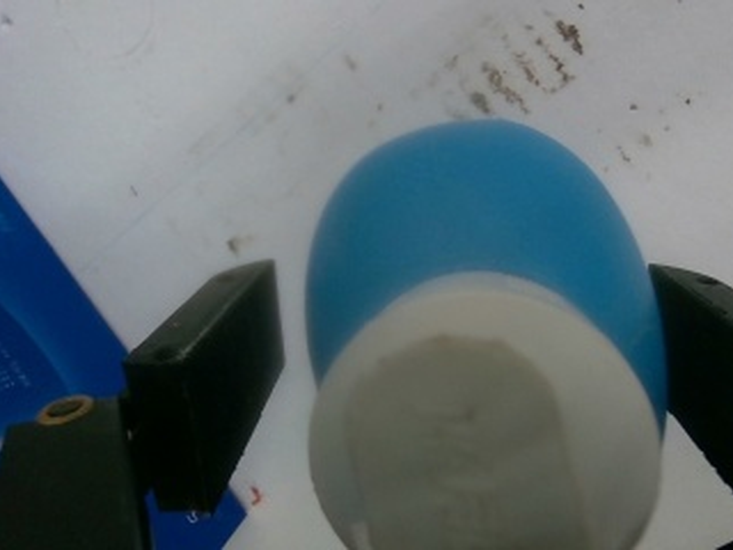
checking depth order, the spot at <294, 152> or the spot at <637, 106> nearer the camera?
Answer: spot at <637, 106>
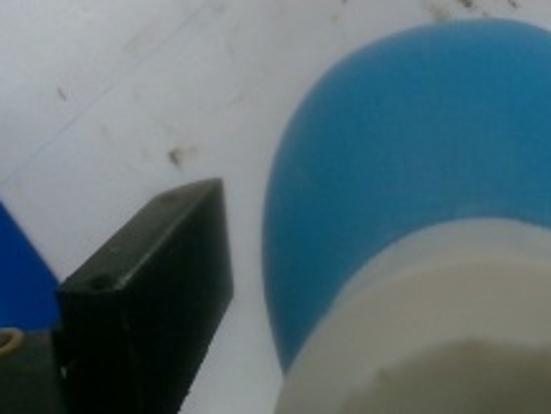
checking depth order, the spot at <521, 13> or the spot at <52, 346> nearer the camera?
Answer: spot at <52, 346>
